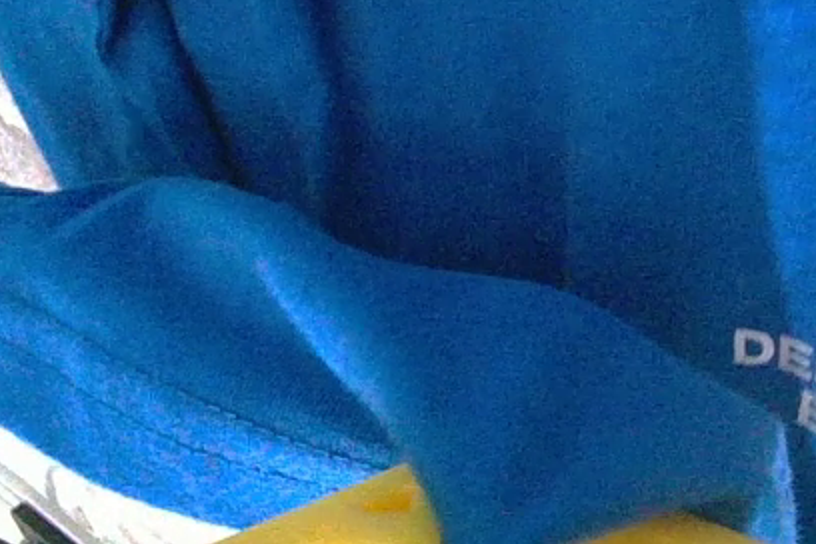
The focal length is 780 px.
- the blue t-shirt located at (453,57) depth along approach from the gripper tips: 6.5 cm
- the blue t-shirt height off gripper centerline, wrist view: Up 3.5 cm
